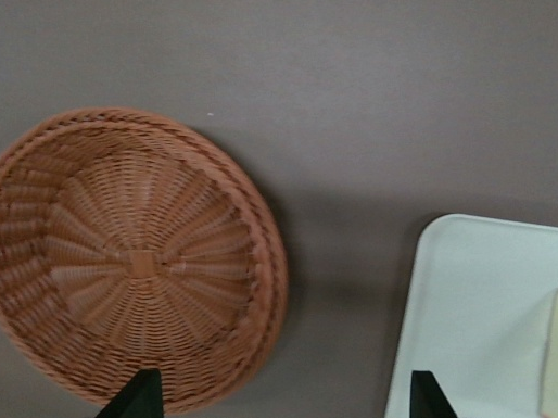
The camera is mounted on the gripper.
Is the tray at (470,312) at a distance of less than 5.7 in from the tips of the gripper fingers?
No
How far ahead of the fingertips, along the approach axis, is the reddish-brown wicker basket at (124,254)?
Roughly 26.2 cm
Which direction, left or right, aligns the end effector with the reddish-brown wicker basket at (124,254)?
Left
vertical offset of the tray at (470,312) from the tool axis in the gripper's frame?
Down 6.1 cm
